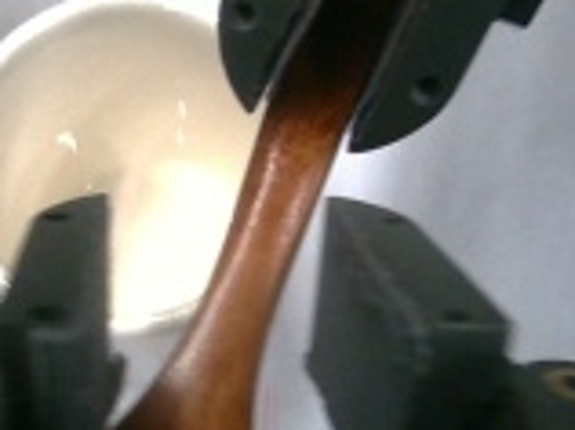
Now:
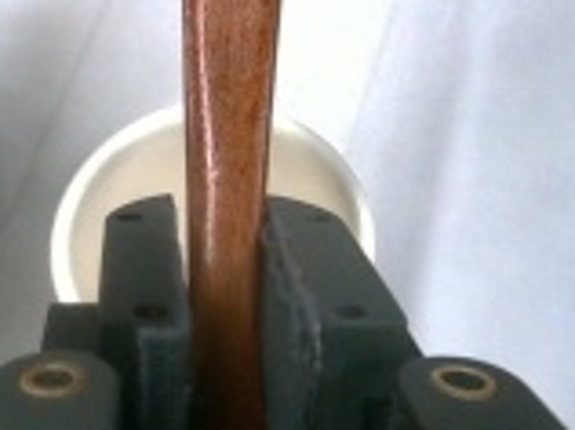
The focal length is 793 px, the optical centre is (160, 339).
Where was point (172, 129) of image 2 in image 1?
[81, 23]
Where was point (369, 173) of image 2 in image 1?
hidden
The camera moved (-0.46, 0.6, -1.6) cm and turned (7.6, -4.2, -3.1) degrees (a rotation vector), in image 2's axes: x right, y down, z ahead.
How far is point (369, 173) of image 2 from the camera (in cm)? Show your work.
Match in image 1: hidden, so can't triangulate
Estimated depth ≈ 23.2 cm
